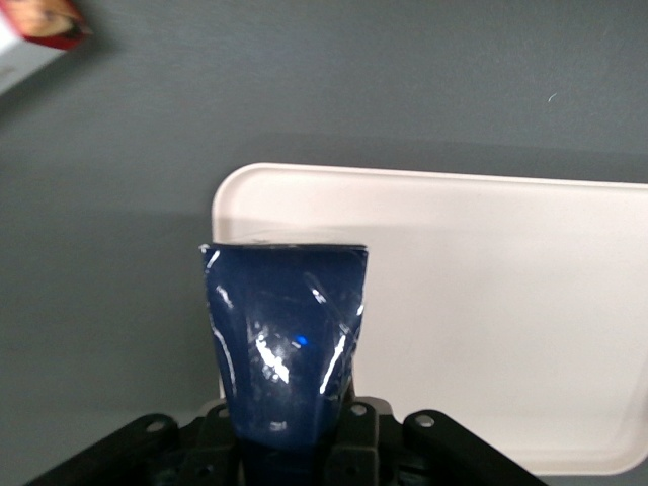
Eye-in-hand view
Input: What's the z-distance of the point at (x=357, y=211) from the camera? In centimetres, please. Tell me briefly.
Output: Close to 24.6 centimeters.
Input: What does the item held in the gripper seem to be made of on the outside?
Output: Its outside seems to be a smooth, shiny material, such as glossy plastic.
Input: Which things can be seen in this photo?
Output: gripper, glossy blue item, pale tray, part of a box, grey surface
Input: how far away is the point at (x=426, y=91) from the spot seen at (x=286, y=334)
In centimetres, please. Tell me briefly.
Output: Somewhere around 19.2 centimeters.
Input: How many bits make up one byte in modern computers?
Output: eight bits
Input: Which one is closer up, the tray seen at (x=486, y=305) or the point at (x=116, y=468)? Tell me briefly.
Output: The point at (x=116, y=468) is closest.
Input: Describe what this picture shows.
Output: A black gripper holds a shiny dark blue item over the edge of a pale rounded tray on a grey surface, with part of a red and white box in the top left corner.
